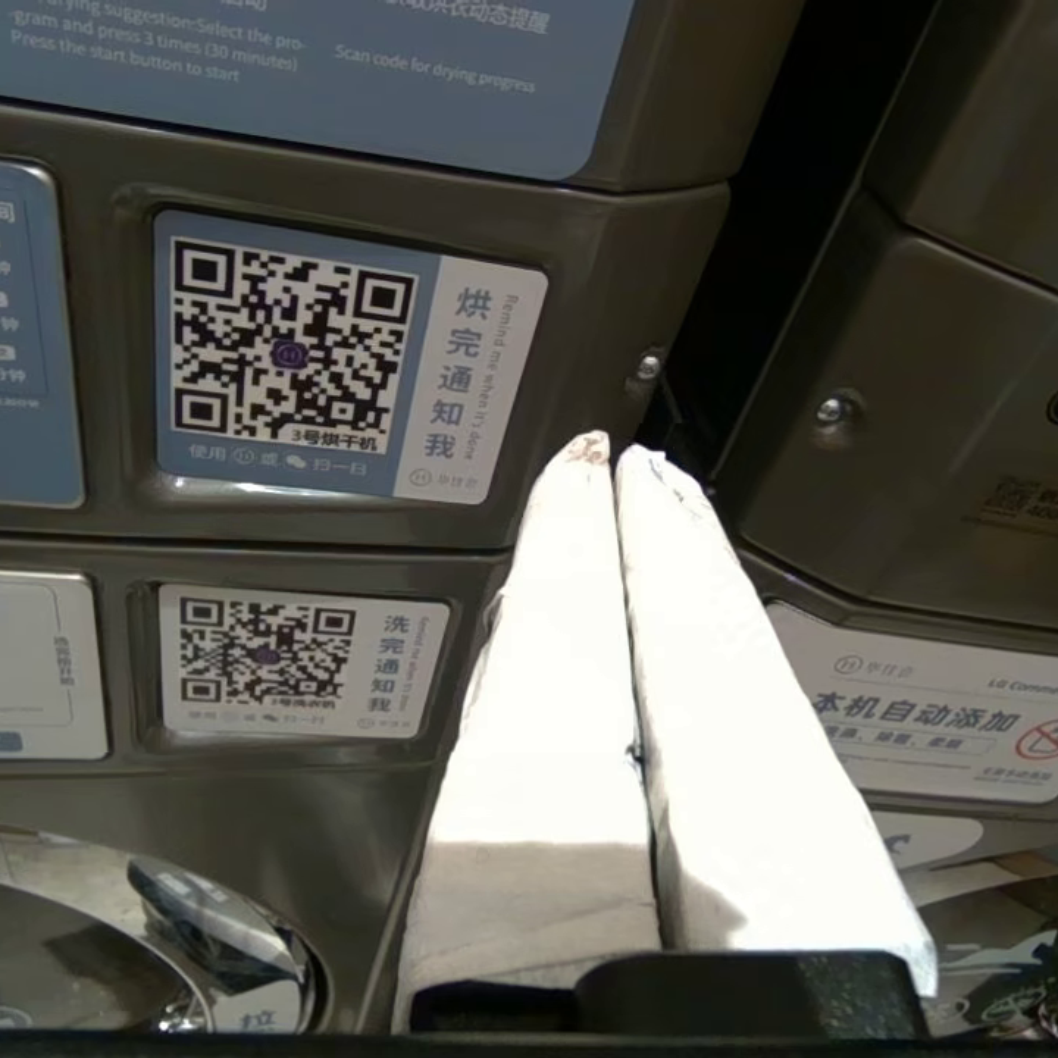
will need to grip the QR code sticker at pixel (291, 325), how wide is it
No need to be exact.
6 centimetres.

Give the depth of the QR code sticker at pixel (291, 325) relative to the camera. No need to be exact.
26 centimetres.

